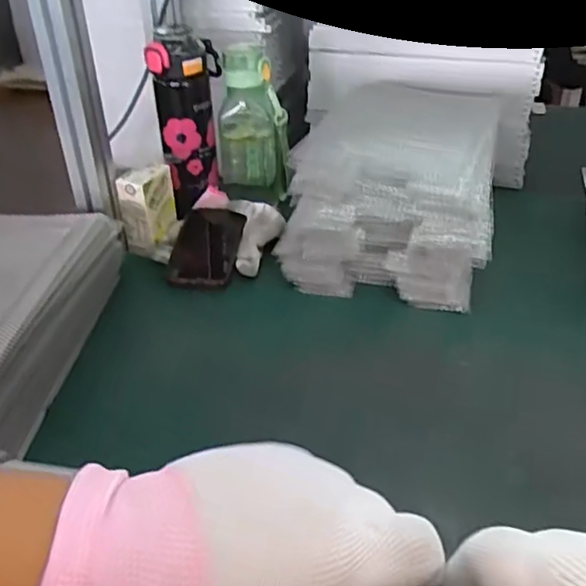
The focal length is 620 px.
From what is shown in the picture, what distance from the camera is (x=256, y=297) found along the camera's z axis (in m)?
0.79

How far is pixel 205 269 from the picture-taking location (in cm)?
97.5

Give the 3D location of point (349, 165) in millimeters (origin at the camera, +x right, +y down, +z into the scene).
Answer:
(64, -144, 703)

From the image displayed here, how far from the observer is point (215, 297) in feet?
2.56

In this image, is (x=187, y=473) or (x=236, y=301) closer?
(x=187, y=473)

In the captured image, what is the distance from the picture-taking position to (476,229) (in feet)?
2.14

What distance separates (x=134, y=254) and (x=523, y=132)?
1.938ft

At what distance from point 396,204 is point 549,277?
27.0cm

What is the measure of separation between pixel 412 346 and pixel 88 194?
44.6 cm

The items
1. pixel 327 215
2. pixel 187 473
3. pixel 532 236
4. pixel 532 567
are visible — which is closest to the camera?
pixel 532 567

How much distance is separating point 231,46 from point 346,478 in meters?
0.70

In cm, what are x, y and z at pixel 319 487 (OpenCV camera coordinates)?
(1.0, 7.4, 23.5)

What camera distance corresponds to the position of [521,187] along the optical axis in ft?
3.16

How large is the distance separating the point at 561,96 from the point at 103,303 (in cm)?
239.5

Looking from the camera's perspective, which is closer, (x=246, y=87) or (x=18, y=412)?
(x=18, y=412)

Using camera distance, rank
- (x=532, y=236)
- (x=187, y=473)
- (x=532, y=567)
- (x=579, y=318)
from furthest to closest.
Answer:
(x=532, y=236) → (x=579, y=318) → (x=187, y=473) → (x=532, y=567)

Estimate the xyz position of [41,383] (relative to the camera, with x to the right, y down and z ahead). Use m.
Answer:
(-0.245, 0.088, 0.605)

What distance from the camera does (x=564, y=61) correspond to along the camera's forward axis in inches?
97.24

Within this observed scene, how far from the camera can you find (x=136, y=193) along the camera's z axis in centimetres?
79.0

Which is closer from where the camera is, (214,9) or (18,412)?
(18,412)

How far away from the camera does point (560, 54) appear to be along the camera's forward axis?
244.9 centimetres

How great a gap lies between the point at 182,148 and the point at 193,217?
0.12 meters

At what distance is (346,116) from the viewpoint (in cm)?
78.8
